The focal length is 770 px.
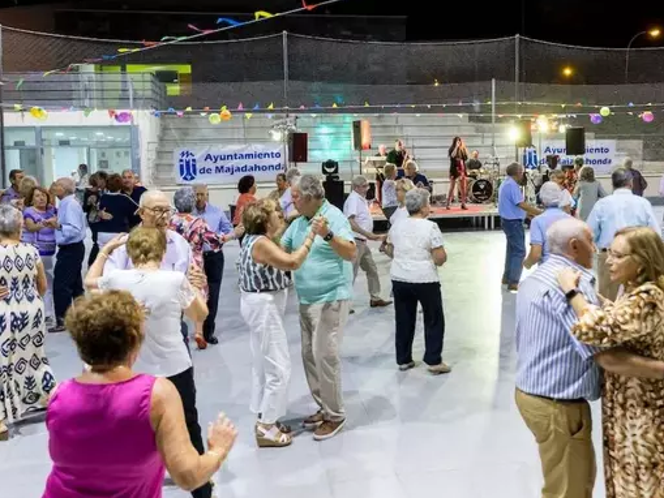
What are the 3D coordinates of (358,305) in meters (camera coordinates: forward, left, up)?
(7.76, -0.26, -0.57)

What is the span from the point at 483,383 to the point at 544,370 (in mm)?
2561

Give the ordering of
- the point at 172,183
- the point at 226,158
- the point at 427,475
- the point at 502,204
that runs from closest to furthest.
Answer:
the point at 427,475, the point at 502,204, the point at 226,158, the point at 172,183

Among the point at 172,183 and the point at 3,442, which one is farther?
the point at 172,183

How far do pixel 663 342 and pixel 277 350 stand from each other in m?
2.10

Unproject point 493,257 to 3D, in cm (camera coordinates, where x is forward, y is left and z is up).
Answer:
(1069, -223, -12)

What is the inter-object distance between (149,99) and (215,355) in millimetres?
11541

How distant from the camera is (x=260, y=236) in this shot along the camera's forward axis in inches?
154

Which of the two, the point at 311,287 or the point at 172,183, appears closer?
the point at 311,287

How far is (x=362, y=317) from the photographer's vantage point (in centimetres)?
724

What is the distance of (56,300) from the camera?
6728 millimetres

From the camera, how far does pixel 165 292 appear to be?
3.05 metres

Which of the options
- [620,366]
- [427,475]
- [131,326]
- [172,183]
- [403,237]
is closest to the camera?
[131,326]

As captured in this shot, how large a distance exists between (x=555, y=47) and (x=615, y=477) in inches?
610

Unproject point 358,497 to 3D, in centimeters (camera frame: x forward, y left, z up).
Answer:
(353, -12, -113)

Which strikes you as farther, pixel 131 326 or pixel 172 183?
pixel 172 183

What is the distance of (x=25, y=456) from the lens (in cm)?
408

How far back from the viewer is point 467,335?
6.45 metres

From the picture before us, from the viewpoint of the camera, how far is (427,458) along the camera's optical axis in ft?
13.0

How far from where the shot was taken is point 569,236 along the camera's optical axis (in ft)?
8.74

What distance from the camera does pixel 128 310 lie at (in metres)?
1.93

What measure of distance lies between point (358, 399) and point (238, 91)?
12.7 metres

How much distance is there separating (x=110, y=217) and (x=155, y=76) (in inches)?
448
